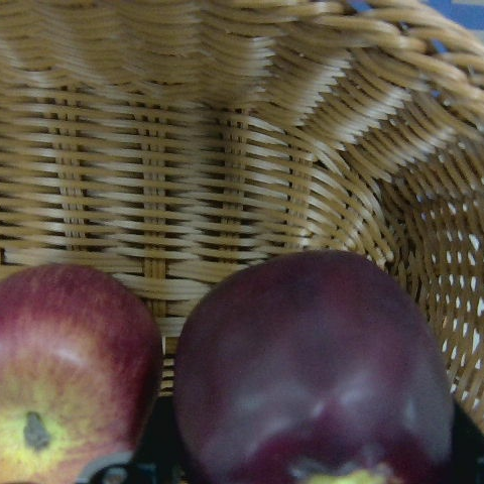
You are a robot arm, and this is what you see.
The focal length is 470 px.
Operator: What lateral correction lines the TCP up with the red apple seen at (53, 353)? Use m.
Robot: 0.072 metres left, roughly.
